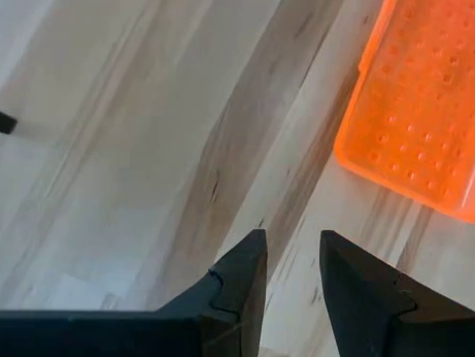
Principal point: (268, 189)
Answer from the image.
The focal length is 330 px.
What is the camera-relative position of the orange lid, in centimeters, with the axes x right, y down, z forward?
(15.6, -10.9, 27.4)
